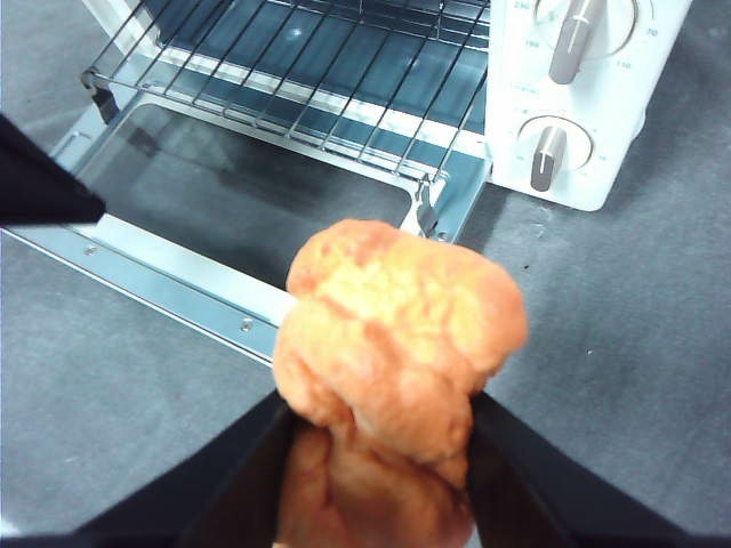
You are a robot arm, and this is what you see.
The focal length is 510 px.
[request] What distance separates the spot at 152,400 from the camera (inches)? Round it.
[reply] Depth: 13 in.
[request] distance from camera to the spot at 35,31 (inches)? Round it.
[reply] Close to 20 in.
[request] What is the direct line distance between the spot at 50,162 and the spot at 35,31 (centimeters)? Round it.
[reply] The distance is about 45 cm.
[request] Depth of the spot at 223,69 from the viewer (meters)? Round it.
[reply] It's roughly 0.38 m from the lens.
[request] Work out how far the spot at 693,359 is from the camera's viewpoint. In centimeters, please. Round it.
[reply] 28 cm, roughly.
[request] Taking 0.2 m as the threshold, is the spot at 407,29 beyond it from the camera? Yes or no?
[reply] yes
